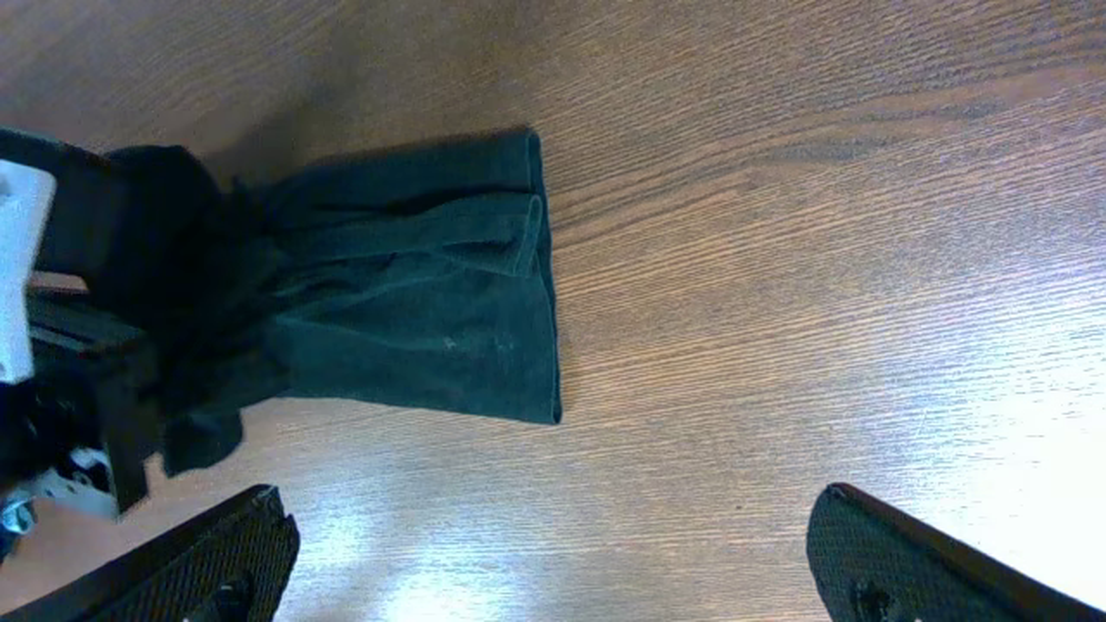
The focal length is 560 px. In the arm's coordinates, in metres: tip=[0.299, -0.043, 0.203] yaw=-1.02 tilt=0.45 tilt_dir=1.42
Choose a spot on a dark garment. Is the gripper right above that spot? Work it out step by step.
Dark garment: pixel (348, 282)
Where the gripper would land: (691, 322)
Gap right in the image ≈ -0.212 m
Gap up in the image ≈ 0.013 m
Image right, in the arm's axes = (cos(yaw), sin(yaw)) = (cos(-1.02), sin(-1.02)) = (0.523, -0.852)
Image up, in the arm's axes = (-sin(yaw), cos(yaw)) = (0.852, 0.523)
Move = gap right · image right + gap up · image up = -0.212 · (0.523, -0.852) + 0.013 · (0.852, 0.523) = (-0.100, 0.187) m
Goal = tip + move = (0.299, -0.043) + (-0.100, 0.187) = (0.199, 0.144) m
Length of the move = √((-0.100)² + 0.187²) = 0.212 m
Lined up (within 0.02 m)? 0.212 ≥ 0.02, so no
